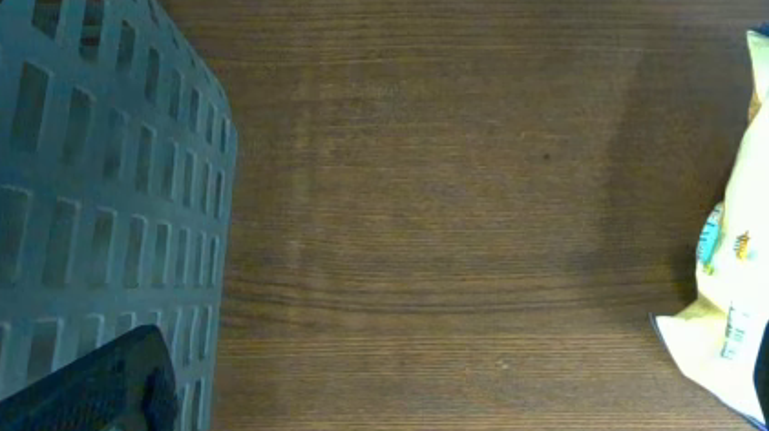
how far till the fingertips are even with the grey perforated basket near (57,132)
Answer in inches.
4 inches.

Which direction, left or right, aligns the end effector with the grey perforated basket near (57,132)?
Left.

